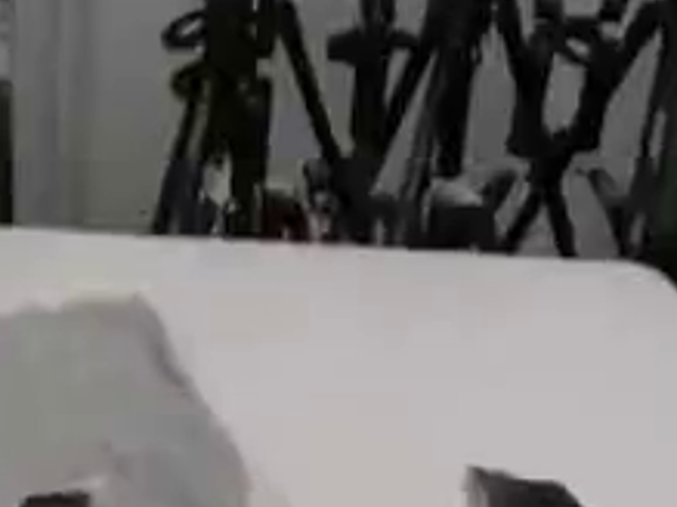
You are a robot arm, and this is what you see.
Taking depth into account, pixel (567, 316) and pixel (217, 187) are 623 millimeters apart.
Taking depth into account, pixel (112, 258) and pixel (632, 452) are 333 millimeters apart.
Taking depth into account, pixel (616, 455) and pixel (384, 75) are 783 millimeters apart.
The depth of pixel (567, 316) minus the depth of pixel (616, 455) comes out to 146 millimeters.
Of pixel (384, 75) and pixel (632, 452), the more distant from the viewpoint is pixel (384, 75).
The scene depth at pixel (217, 187) is 1173 millimeters.
The range from the camera to pixel (468, 47) is 1231 millimeters.
